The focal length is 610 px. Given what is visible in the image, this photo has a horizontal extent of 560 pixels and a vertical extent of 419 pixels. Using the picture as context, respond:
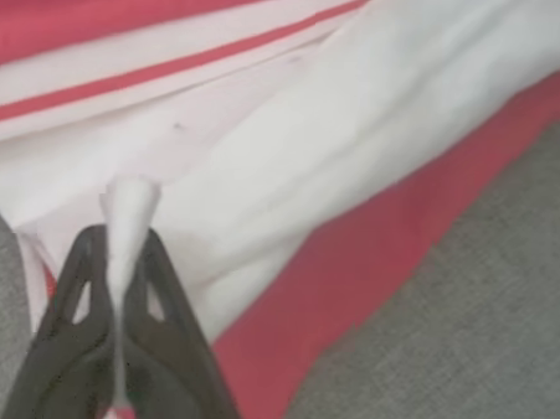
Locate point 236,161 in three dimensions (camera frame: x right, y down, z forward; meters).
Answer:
(-0.008, -0.009, 0.117)

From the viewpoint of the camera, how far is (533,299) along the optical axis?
17.9cm

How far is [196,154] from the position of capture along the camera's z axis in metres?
0.144

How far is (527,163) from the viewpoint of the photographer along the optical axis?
0.189m

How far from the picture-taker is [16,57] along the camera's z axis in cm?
13.4

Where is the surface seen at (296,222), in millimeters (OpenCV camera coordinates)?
(2, 2, 116)

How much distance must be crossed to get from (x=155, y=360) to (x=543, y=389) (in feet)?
0.421

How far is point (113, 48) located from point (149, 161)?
0.030 metres

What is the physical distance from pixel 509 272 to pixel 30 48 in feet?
0.446

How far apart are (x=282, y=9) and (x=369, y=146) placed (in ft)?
0.182

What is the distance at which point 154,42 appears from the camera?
0.481ft

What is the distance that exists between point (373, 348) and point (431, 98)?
6.5 centimetres

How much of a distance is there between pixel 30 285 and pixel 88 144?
0.037 m

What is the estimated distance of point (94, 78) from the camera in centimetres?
14.0

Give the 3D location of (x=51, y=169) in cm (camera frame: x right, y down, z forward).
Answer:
(-5.3, -0.9, 13.6)

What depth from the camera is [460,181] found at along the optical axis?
0.558ft

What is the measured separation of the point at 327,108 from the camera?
121 millimetres

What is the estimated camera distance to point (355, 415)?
0.510 feet
